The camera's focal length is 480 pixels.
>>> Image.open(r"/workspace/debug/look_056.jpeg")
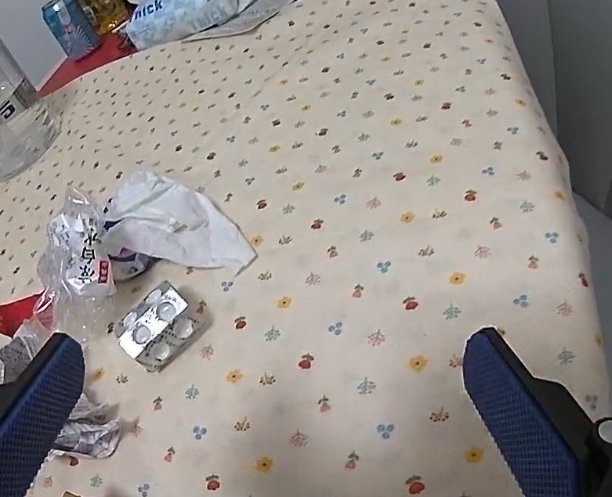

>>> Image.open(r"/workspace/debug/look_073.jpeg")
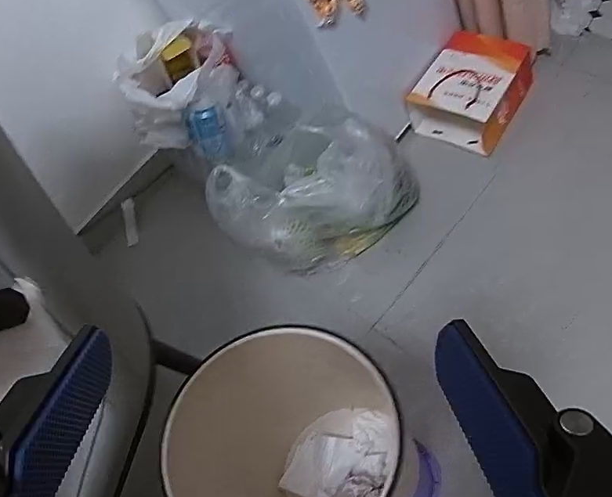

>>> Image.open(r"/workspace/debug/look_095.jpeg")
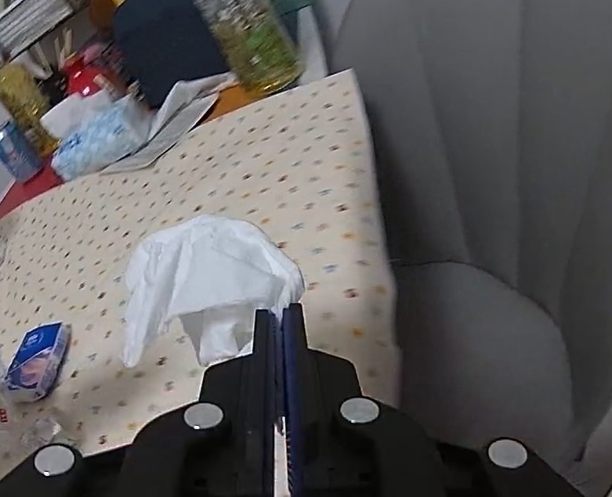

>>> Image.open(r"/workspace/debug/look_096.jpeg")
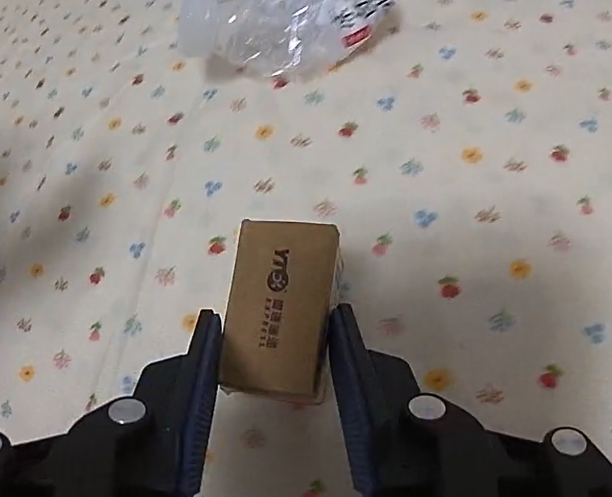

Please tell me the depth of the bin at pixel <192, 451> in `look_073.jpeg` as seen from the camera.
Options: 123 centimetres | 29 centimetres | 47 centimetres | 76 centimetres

47 centimetres

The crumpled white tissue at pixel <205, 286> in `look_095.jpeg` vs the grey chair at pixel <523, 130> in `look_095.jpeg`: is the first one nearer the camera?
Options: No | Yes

Yes

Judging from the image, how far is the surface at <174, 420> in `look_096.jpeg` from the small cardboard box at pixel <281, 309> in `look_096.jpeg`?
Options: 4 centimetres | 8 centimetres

4 centimetres

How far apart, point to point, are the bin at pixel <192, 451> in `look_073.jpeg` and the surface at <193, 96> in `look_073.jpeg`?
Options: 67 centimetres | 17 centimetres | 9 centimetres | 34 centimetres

67 centimetres

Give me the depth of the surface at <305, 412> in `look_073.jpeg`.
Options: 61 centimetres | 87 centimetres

61 centimetres

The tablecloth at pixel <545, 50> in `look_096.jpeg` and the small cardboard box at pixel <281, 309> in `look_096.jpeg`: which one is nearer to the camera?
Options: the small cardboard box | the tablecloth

the small cardboard box

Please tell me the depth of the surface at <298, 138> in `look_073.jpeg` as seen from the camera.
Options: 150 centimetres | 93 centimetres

93 centimetres

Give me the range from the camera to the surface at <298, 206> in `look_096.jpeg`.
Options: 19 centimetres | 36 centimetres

19 centimetres

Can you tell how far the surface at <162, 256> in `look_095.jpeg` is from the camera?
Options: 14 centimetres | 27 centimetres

14 centimetres

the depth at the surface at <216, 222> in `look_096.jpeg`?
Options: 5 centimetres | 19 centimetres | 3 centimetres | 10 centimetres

19 centimetres

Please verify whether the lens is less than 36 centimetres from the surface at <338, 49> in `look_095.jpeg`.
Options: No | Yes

No

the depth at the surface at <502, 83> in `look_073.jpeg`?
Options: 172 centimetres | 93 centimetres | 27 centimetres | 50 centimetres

93 centimetres

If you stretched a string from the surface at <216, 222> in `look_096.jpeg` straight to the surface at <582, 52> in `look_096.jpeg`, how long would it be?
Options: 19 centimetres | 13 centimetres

19 centimetres

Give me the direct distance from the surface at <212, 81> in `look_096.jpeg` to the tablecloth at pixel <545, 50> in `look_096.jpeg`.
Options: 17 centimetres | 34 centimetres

17 centimetres

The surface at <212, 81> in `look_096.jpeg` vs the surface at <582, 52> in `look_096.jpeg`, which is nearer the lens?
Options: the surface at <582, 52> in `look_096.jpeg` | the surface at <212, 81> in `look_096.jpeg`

the surface at <582, 52> in `look_096.jpeg`

